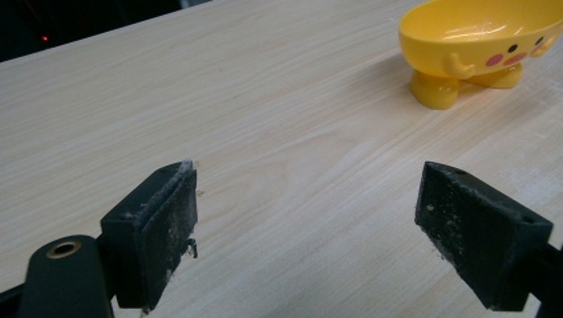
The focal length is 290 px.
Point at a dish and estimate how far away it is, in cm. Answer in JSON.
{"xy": [482, 45], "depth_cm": 18.3}
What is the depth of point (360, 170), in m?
0.196
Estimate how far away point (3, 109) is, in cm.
28.4
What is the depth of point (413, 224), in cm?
16.6
